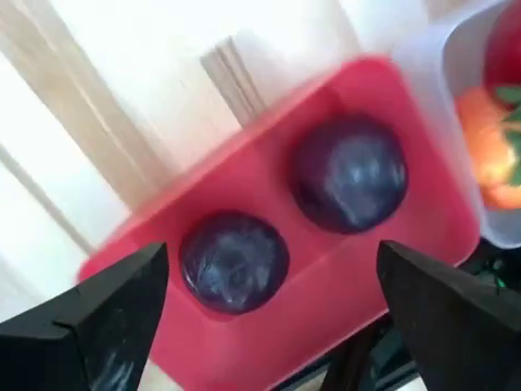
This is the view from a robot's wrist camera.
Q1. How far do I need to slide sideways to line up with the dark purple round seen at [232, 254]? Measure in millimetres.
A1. Best guess: 15 mm to the left.

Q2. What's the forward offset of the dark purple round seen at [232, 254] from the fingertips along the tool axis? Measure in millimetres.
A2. That'd be 68 mm.

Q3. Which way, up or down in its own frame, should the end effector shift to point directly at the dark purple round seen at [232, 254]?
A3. You'd move down.

